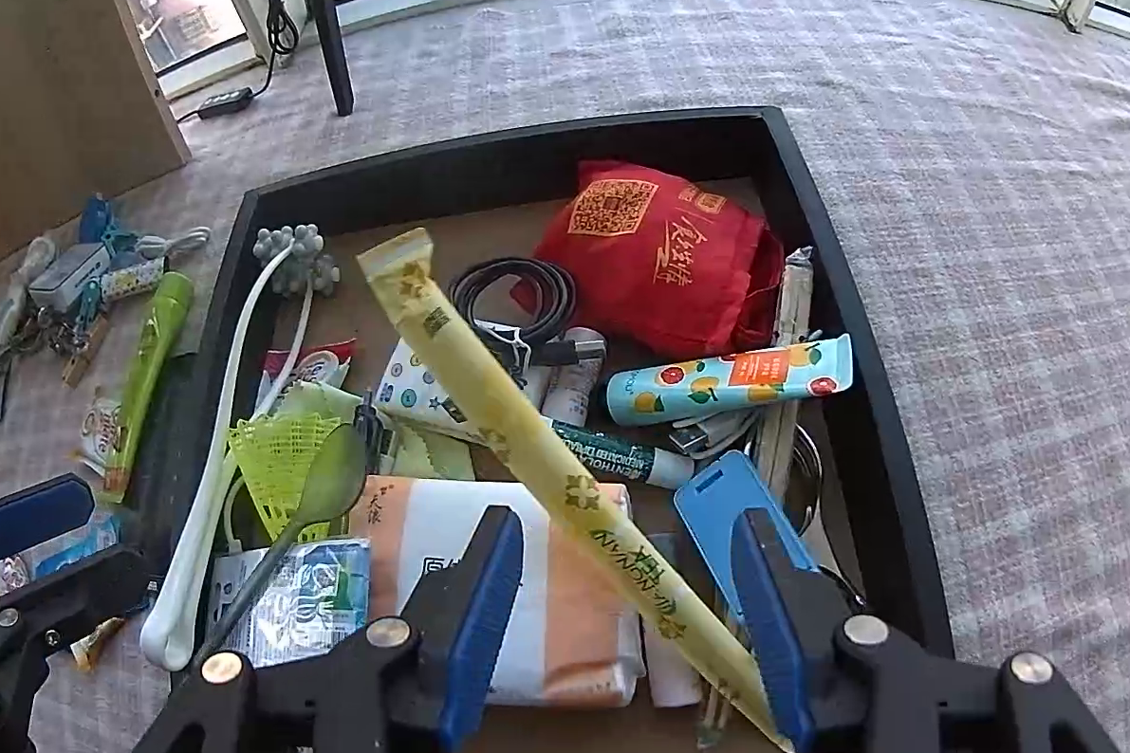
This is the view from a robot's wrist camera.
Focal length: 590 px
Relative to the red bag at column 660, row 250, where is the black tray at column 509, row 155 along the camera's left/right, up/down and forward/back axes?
8.0 centimeters to the left / 6.6 centimeters up / 4.9 centimeters forward

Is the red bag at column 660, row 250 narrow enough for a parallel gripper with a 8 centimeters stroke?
No

